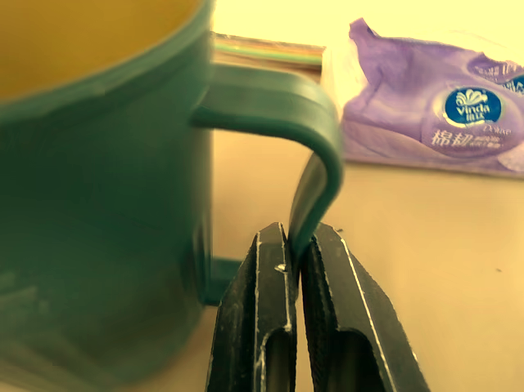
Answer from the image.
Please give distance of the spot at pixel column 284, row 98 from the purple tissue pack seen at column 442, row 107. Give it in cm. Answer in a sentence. The spot at pixel column 284, row 98 and the purple tissue pack seen at column 442, row 107 are 13.3 centimetres apart.
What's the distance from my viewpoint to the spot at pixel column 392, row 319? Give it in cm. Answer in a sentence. The estimated depth of the spot at pixel column 392, row 319 from the camera is 6.1 centimetres.
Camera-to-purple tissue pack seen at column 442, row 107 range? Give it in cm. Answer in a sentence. Measured from the camera, the purple tissue pack seen at column 442, row 107 is 16.0 centimetres away.
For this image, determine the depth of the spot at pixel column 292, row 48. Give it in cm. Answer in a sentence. Looking through the camera, the spot at pixel column 292, row 48 is about 23.0 centimetres away.
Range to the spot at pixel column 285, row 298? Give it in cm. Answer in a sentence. The distance between the camera and the spot at pixel column 285, row 298 comes out to 6.4 centimetres.
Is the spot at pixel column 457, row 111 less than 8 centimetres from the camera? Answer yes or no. no
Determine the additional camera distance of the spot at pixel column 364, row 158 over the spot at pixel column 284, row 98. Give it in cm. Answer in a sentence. The camera's distance to the spot at pixel column 364, row 158 is greater than its distance to the spot at pixel column 284, row 98 by 11.2 centimetres.
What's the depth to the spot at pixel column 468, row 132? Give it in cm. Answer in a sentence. The camera is separated from the spot at pixel column 468, row 132 by 16.1 centimetres.
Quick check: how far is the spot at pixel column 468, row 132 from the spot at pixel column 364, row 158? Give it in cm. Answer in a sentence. Between the spot at pixel column 468, row 132 and the spot at pixel column 364, row 158, the distance is 5.1 centimetres.
